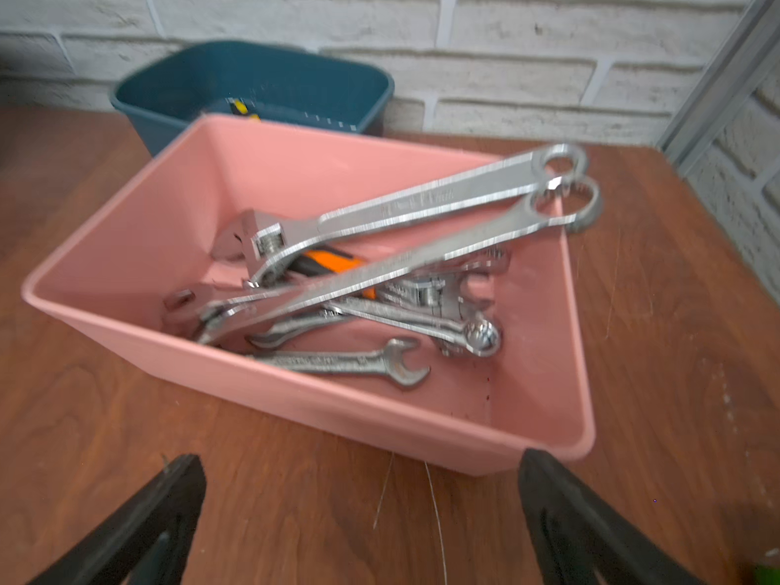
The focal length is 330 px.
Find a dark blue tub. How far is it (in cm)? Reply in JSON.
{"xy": [264, 79], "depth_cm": 39.4}
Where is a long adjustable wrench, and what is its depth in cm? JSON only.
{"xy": [418, 202], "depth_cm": 21.0}
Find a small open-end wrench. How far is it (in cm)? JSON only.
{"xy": [346, 362], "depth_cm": 20.7}
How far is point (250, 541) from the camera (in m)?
0.161
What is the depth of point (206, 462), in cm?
18.0
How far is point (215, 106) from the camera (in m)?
0.415
